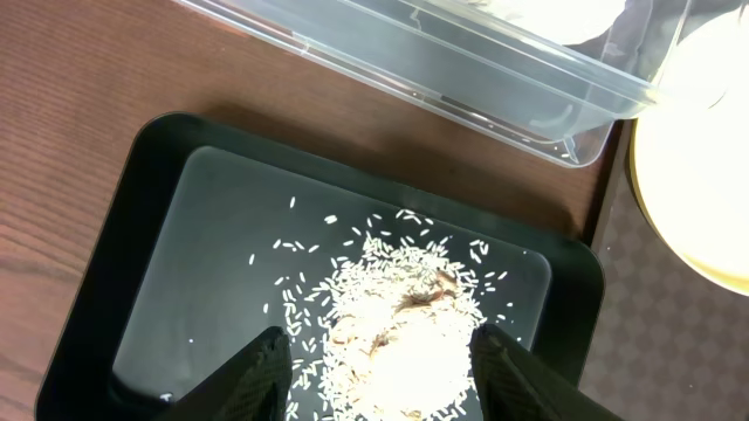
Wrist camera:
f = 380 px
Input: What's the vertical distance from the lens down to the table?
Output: approx. 24.5cm
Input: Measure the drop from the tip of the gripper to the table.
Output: approx. 14.7cm
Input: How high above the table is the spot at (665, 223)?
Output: approx. 0.0cm
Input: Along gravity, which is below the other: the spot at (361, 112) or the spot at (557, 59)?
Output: the spot at (361, 112)
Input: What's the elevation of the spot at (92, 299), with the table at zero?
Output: approx. 3.1cm
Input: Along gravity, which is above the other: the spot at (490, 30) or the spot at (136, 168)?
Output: the spot at (490, 30)
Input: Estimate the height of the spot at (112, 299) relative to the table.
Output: approx. 1.7cm
